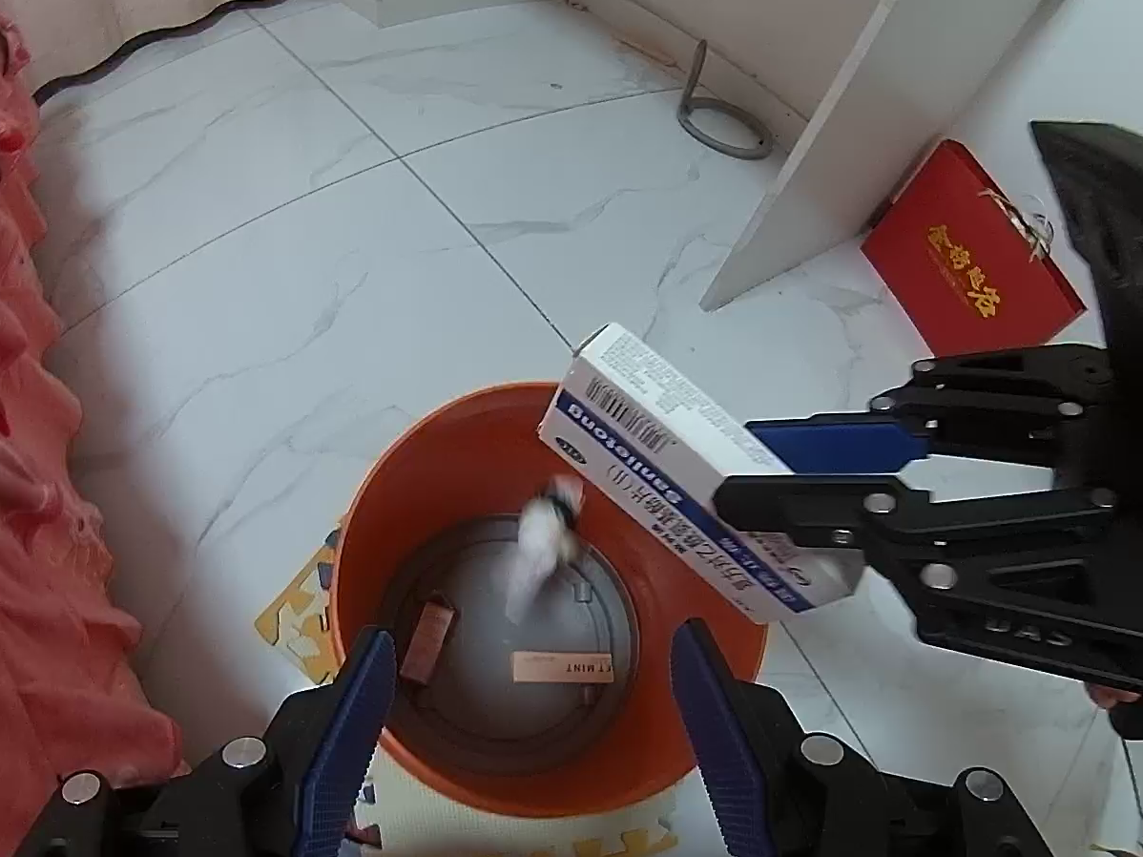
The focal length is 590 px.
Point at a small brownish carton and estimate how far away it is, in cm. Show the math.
Position in the image: (429, 636)
Edge pixels: (410, 681), (445, 599)
Apparent size = sqrt((445 - 410)^2 + (681 - 599)^2) = 89 px
True size: about 7.8 cm
Distance from the camera = focal length * true size / apparent size = 590 * 7.8 / 89 = 51.7 cm
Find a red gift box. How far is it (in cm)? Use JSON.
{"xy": [966, 253], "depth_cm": 70.5}
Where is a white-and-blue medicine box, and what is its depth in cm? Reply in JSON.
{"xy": [667, 465], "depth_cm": 17.3}
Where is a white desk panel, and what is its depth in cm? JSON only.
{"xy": [848, 111], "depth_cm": 46.1}
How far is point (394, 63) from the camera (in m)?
0.944
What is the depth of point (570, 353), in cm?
74.2
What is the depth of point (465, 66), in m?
0.960
